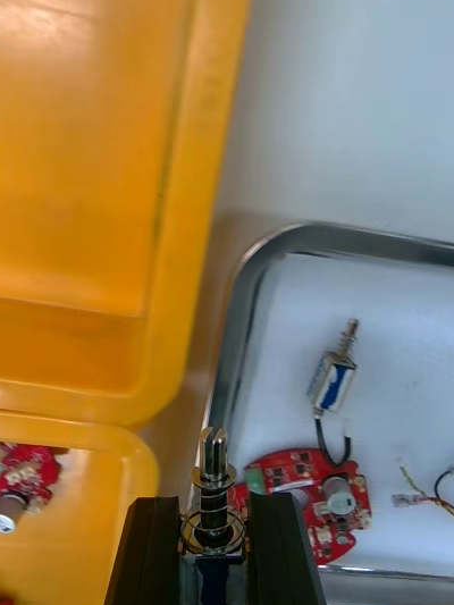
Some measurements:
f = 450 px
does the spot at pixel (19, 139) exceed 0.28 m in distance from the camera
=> No
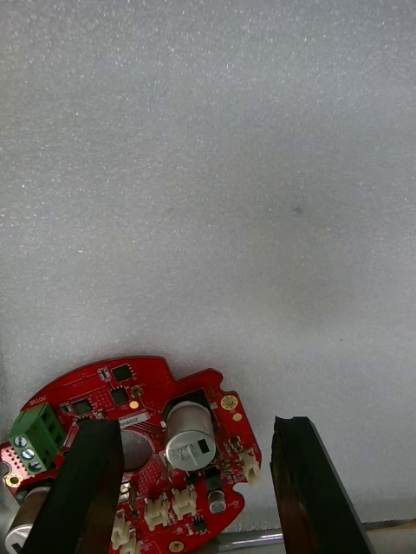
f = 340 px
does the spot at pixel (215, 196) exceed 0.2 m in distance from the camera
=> No
